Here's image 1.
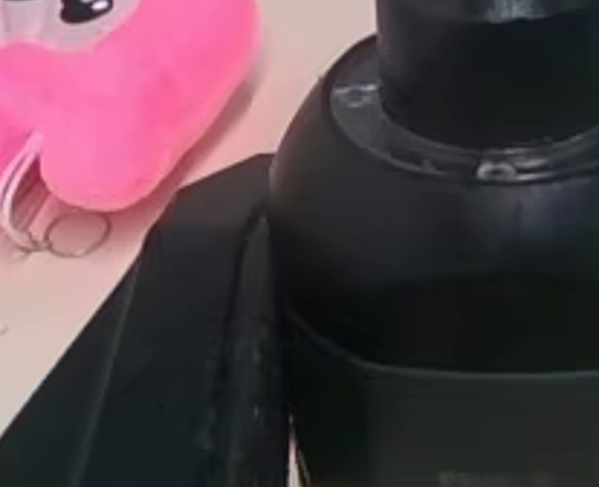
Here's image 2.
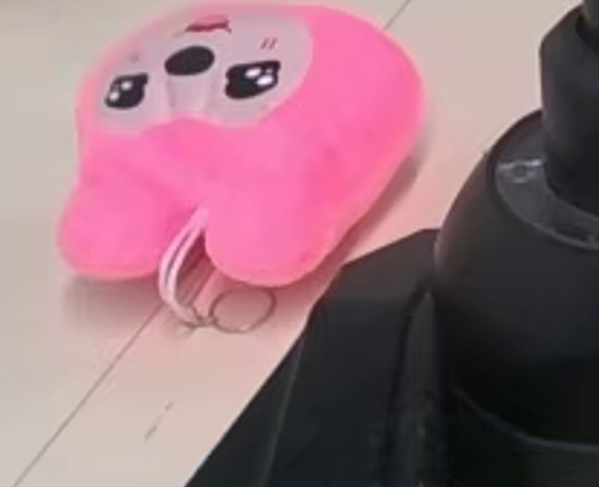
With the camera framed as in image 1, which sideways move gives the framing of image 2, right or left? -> left
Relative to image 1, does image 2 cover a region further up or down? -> up
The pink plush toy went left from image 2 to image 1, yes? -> yes
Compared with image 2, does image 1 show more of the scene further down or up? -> down
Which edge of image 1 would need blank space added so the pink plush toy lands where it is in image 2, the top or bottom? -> top
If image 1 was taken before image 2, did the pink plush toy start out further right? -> no
